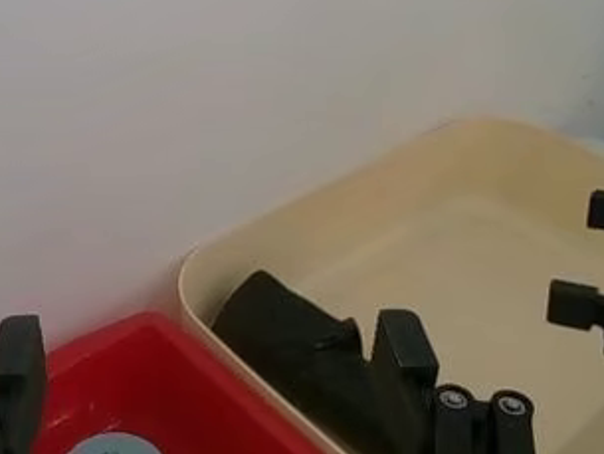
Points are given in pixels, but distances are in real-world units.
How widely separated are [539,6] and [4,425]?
1.960ft

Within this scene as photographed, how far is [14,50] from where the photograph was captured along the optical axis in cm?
31.8

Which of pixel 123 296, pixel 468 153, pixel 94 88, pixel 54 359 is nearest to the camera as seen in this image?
pixel 94 88

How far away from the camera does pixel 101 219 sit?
1.322 ft

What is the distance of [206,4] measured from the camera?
0.386 metres

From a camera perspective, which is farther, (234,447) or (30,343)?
(234,447)

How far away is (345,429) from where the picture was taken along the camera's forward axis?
17.75 inches

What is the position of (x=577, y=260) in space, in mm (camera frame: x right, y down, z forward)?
(209, 27, 629)

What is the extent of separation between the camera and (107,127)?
37.6 centimetres

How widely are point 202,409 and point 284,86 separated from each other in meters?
0.190

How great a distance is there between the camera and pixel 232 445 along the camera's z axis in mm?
404

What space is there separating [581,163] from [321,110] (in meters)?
0.229

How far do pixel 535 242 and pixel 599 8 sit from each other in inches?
9.29

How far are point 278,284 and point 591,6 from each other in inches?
16.05

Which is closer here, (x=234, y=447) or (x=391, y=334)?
(x=391, y=334)

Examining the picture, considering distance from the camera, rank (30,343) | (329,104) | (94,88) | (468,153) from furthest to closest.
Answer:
(468,153), (329,104), (94,88), (30,343)

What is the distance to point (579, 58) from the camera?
0.755 metres

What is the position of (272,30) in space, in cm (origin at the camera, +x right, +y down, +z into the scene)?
(-1.7, -10.6, 43.1)

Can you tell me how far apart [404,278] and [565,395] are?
13.7cm

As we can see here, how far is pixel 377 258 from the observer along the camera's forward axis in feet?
1.979

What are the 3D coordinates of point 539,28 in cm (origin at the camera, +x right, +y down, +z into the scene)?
(18.9, -15.9, 66.6)

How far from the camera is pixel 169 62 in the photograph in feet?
1.266

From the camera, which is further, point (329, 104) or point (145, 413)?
point (329, 104)
